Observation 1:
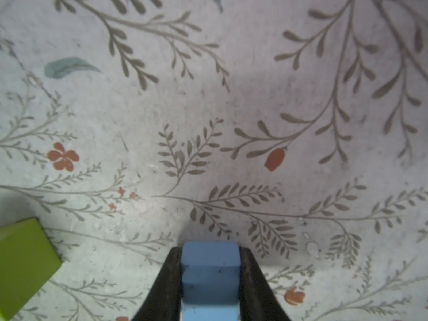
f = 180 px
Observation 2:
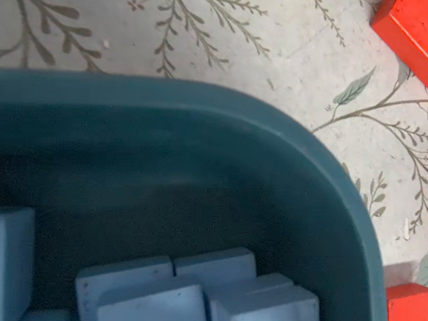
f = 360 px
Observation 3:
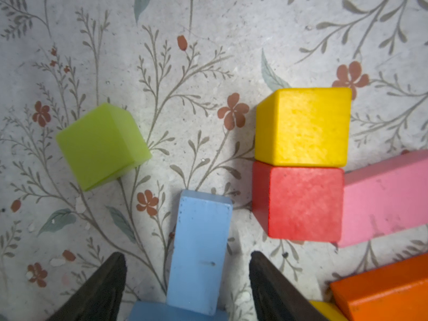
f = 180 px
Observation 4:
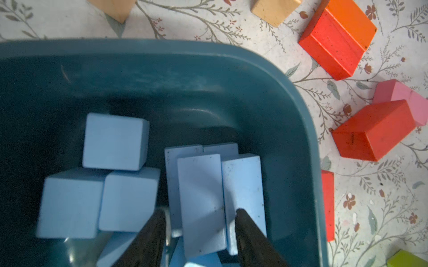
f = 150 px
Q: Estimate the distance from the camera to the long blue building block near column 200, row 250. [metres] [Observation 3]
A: 0.100 m.
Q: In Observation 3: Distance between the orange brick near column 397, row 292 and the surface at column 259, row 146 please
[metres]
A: 0.096 m.
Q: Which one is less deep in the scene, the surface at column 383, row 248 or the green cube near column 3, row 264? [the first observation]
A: The green cube near column 3, row 264.
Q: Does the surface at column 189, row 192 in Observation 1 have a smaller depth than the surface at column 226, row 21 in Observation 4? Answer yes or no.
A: Yes.
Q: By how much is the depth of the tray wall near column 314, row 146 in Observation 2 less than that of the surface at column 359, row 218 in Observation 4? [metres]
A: 0.074 m.
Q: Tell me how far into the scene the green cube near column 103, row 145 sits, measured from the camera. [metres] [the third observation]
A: 0.080 m.
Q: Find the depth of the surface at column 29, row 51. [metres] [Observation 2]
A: 0.132 m.
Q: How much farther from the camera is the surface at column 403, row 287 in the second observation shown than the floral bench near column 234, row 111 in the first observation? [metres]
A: 0.069 m.
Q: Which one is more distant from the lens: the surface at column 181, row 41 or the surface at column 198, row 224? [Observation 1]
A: The surface at column 198, row 224.
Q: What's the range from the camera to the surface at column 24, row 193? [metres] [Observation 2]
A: 0.130 m.
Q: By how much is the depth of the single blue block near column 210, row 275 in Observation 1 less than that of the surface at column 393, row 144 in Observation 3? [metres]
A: 0.027 m.
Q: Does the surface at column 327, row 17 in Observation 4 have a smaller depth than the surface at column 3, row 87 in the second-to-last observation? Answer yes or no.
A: No.
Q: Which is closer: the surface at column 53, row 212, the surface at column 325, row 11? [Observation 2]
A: The surface at column 53, row 212.
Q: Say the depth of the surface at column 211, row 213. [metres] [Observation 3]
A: 0.098 m.
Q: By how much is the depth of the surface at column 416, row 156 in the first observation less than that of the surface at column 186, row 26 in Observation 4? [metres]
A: 0.038 m.
